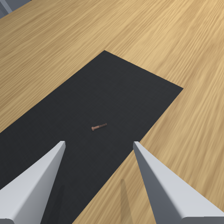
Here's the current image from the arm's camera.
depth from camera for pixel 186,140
approx. 7.5in
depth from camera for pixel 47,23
approx. 16.4in
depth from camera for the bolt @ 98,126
approx. 8.0in
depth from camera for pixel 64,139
approx. 7.9in
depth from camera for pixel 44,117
approx. 8.9in
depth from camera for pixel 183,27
approx. 12.9in
